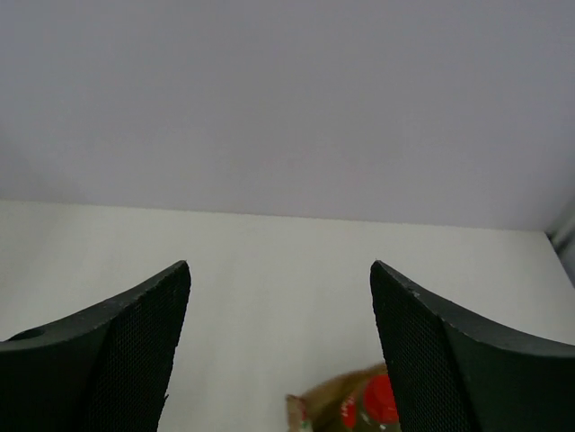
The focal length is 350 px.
proximity winner the spot at (286, 274) vs the spot at (493, 38) ... the spot at (493, 38)
farther of the spot at (184, 85) and the spot at (389, 299) ... the spot at (184, 85)
measured depth of the spot at (557, 94) ... 42.1 centimetres
estimated depth of the spot at (353, 153) ... 51.3 centimetres
the spot at (472, 135) observed depth ... 47.2 centimetres
d(the spot at (353, 153), the spot at (286, 274)) ... 20.8 centimetres
